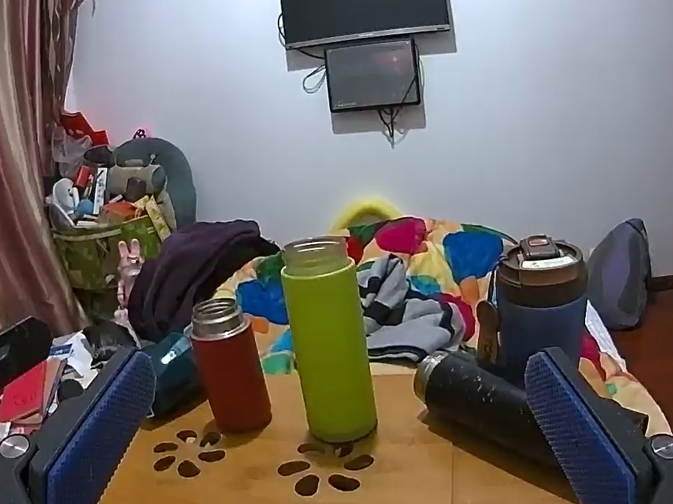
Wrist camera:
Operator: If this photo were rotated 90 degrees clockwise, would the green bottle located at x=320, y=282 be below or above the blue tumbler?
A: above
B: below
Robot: A
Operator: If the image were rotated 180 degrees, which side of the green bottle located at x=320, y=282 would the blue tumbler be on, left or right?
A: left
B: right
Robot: A
